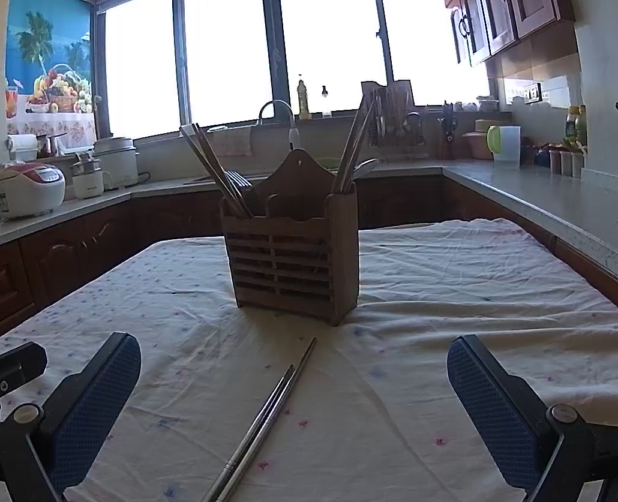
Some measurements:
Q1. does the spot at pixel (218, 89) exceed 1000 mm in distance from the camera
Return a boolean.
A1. true

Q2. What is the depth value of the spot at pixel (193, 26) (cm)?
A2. 201.3 cm

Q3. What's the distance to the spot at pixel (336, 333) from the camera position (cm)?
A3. 37.0 cm

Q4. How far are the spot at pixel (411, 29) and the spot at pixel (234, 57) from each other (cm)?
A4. 110.6 cm

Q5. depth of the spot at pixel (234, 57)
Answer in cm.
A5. 205.0 cm

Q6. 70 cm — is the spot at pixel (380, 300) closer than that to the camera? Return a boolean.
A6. true

